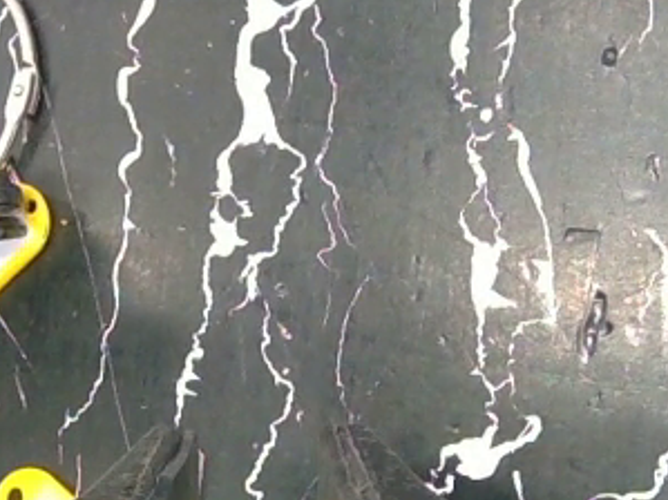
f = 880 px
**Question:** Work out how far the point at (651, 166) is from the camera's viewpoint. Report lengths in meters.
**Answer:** 0.188m

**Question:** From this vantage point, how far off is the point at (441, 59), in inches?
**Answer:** 8.2in

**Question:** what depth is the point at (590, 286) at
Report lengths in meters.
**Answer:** 0.188m

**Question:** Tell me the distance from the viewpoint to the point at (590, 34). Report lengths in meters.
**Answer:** 0.197m

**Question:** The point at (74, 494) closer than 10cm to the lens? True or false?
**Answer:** false

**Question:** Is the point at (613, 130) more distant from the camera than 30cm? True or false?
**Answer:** false

